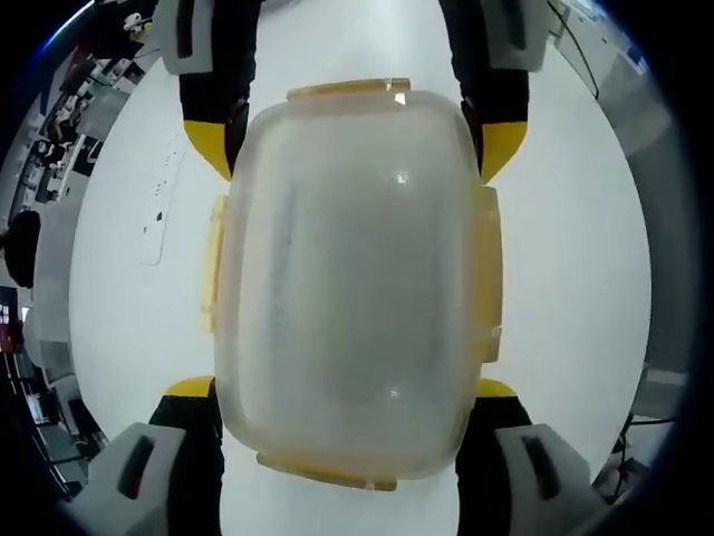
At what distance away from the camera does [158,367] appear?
18.2cm

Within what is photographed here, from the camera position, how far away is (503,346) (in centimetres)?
12.8

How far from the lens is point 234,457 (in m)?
0.15

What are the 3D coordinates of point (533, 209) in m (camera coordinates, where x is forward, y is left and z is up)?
(0.132, -0.137, 0.045)

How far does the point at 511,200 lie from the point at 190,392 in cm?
22.0

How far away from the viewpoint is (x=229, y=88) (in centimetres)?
6.5

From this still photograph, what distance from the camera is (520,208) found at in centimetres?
13.5

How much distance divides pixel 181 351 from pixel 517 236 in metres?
0.30

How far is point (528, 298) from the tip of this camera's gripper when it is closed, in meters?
0.13

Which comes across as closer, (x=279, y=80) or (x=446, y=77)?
(x=446, y=77)

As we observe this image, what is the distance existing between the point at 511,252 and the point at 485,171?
71 mm

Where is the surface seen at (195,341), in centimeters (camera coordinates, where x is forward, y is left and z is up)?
(17.3, 13.8, -6.4)

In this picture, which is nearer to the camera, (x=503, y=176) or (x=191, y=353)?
(x=503, y=176)

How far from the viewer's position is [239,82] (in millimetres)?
64

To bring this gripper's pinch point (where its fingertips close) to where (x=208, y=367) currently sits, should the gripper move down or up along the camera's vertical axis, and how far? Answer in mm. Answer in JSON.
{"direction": "down", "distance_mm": 35}

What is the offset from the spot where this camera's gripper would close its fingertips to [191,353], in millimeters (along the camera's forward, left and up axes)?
(48, 144, -26)

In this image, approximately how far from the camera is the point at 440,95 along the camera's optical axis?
6.12 inches

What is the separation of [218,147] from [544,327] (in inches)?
9.03

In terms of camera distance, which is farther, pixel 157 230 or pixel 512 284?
pixel 157 230

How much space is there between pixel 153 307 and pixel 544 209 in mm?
379

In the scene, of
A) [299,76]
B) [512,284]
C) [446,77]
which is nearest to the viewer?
[512,284]

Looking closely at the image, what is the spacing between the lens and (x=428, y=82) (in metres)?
0.16

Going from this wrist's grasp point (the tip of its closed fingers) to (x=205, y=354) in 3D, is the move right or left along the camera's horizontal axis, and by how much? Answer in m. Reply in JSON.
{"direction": "left", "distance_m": 0.123}

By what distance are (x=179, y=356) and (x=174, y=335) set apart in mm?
21

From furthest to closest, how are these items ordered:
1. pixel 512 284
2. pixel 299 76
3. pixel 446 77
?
pixel 299 76, pixel 446 77, pixel 512 284

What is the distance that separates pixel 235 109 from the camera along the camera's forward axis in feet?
0.25

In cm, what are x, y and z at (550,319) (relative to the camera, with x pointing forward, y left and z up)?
(12.1, -14.4, -3.6)
